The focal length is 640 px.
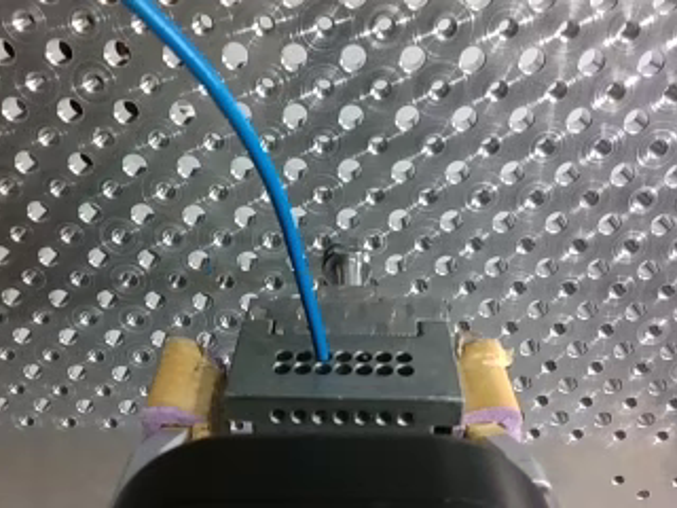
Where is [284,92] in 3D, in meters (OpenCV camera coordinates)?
(-0.019, -0.056, 0.223)

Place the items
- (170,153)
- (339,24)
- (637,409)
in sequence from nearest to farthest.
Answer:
(339,24) → (170,153) → (637,409)

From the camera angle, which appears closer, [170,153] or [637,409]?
[170,153]

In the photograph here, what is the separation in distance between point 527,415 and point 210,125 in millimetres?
191

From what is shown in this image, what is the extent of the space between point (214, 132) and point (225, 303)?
0.074 m

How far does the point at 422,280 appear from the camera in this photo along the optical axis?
0.260 metres

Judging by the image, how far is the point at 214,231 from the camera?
249mm

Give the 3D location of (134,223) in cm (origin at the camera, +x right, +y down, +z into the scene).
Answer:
(-8.0, -1.2, 24.8)

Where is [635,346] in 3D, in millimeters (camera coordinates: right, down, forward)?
(127, 39, 275)

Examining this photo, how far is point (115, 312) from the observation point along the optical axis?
26.9cm

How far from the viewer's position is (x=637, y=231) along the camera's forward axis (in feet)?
0.815

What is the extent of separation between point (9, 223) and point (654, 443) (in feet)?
0.985

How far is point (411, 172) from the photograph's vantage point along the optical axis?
237 millimetres

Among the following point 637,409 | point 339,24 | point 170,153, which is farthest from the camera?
point 637,409

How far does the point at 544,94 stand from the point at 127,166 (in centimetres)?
15.1

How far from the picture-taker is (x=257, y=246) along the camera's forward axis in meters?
0.252

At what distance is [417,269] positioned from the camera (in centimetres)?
25.7

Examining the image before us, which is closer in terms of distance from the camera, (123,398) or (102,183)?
(102,183)

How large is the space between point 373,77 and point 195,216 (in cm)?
8.6

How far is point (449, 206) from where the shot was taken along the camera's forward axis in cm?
24.3

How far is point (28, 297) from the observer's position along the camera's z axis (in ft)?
0.870

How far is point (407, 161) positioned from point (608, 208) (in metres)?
0.079

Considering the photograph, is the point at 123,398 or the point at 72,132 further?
the point at 123,398
